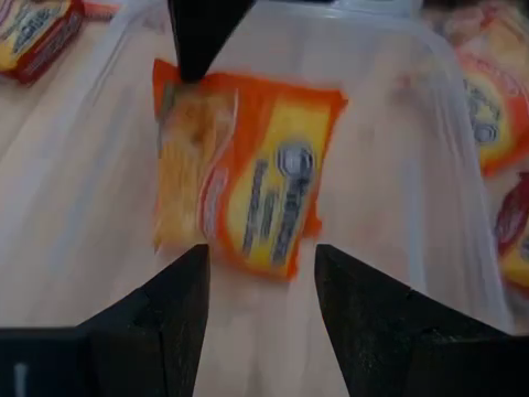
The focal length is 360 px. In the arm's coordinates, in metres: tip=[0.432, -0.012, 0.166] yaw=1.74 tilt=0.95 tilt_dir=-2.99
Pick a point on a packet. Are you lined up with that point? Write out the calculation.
Packet: pixel (251, 182)
Where the gripper would land if it went straight down: (246, 366)
Offset right in the image ≈ 0.000 m
Offset up in the image ≈ 0.081 m
Image right, in the arm's axes = (cos(yaw), sin(yaw)) = (cos(1.74), sin(1.74)) = (-0.168, 0.986)
Image up, in the arm's axes = (-sin(yaw), cos(yaw)) = (-0.986, -0.168)
Move = offset right × image right + offset up × image up = 0.000 × (-0.168, 0.986) + 0.081 × (-0.986, -0.168) = (-0.080, -0.014) m
New position = tip + move = (0.432, -0.012) + (-0.080, -0.014) = (0.352, -0.026) m
Length of the move = √((-0.080)² + (-0.014)²) = 0.081 m
Lined up (within 0.02 m)? 0.081 ≥ 0.02, so no
